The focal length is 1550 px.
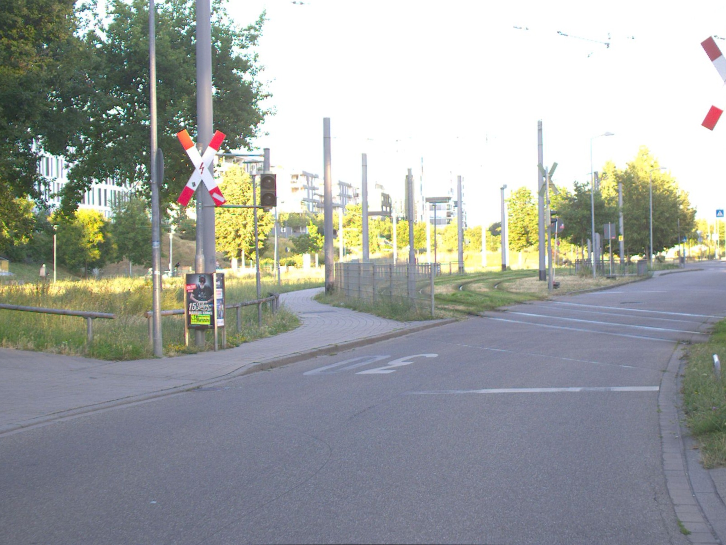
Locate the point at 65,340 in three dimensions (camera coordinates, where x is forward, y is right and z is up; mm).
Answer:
(25100, -4802, -1088)

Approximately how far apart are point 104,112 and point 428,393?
3106cm

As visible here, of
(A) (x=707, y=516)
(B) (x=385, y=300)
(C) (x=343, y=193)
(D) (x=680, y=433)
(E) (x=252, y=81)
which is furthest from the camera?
(C) (x=343, y=193)

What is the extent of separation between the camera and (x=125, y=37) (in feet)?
150

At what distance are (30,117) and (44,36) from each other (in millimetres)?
1822

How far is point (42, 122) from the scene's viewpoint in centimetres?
3441

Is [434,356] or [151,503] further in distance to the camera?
[434,356]

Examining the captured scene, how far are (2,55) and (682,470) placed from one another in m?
24.4

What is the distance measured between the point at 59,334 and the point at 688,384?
11.8 m

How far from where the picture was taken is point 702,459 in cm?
1187

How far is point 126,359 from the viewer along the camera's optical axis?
2356 cm

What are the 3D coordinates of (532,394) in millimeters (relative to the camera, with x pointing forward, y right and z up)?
(18259, 1994, -1419)

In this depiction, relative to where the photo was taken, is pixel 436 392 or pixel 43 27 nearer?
pixel 436 392

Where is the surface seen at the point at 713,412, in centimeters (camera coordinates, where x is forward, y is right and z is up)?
(1332, 300, -119)

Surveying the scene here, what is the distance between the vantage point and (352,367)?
2393 centimetres

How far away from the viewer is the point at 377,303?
4486cm

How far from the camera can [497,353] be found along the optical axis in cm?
2690

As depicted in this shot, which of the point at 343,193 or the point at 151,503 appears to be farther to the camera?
the point at 343,193

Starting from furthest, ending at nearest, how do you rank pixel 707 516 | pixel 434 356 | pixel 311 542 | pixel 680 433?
pixel 434 356, pixel 680 433, pixel 707 516, pixel 311 542

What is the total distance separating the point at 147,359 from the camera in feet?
76.8

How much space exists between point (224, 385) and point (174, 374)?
4.12 feet

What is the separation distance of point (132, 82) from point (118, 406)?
2966 centimetres

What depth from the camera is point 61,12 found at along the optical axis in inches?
1316
